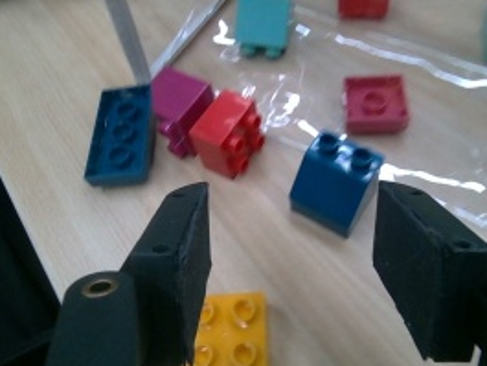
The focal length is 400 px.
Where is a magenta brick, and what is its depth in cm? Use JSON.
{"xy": [184, 96], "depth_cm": 20.4}
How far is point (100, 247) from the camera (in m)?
0.20
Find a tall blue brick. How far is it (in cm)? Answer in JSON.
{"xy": [335, 184], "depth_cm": 17.5}
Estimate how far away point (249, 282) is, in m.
0.18
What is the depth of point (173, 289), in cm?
7.1
